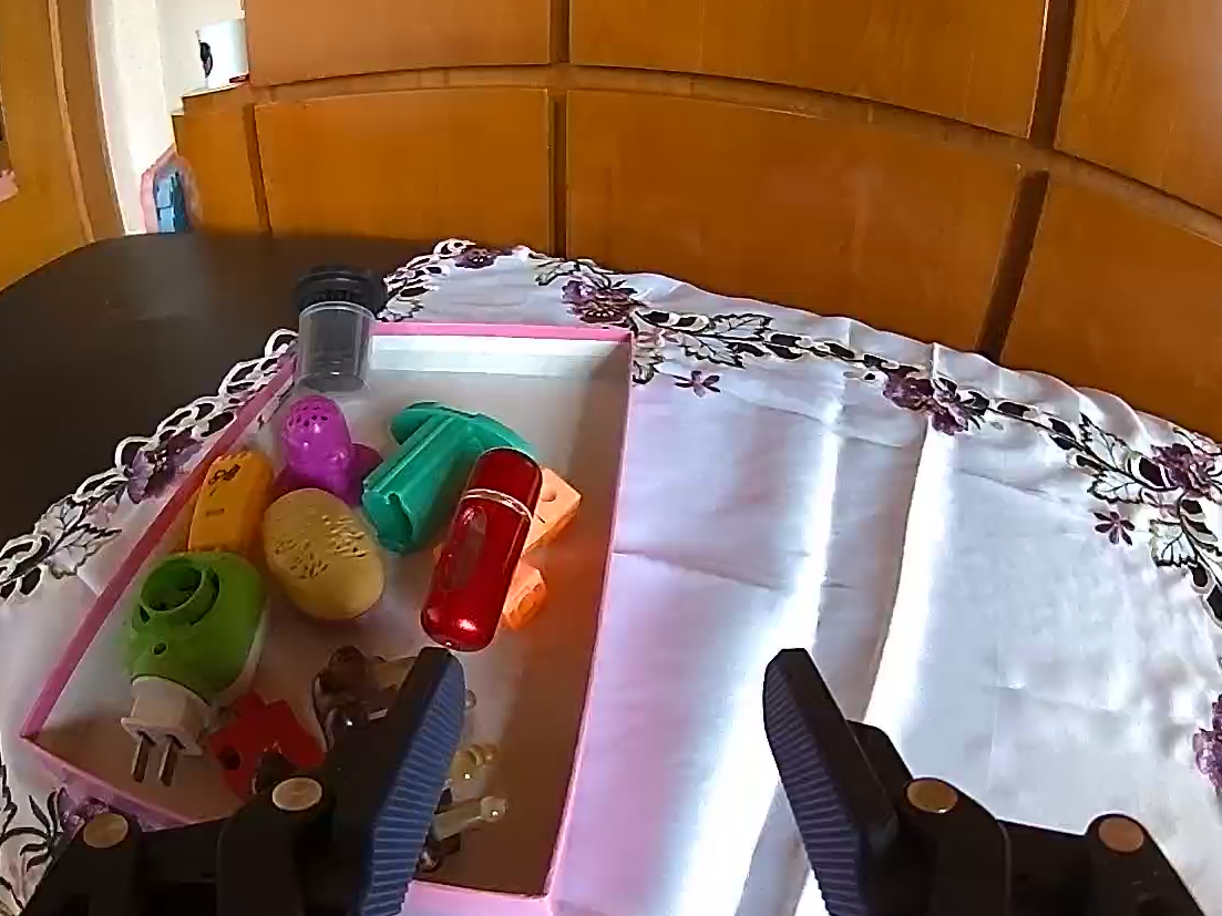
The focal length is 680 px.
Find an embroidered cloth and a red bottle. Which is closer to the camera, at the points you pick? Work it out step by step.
Embroidered cloth: pixel (1015, 593), depth ≈ 27.4 cm
Red bottle: pixel (482, 548), depth ≈ 22.3 cm
Compare the depths: 22.3 < 27.4
Answer: red bottle
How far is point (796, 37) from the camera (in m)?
0.410
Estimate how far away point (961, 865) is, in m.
0.060
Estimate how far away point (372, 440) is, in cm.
33.6
